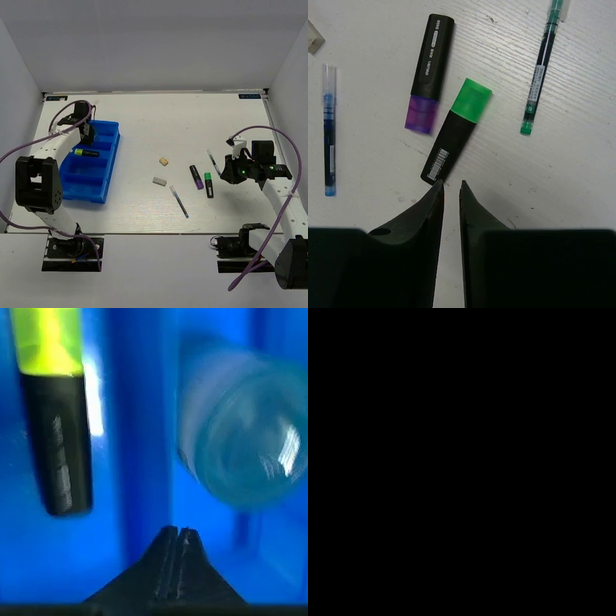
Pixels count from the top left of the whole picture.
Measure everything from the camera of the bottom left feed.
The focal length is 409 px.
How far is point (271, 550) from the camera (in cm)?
26.4
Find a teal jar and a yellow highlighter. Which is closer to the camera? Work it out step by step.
Teal jar: at (251, 434), depth ~ 16.3 cm
Yellow highlighter: at (52, 434), depth ~ 18.4 cm
Comparison: 16.3 < 18.4
Answer: teal jar
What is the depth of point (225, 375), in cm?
16.0
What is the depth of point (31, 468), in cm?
20.1
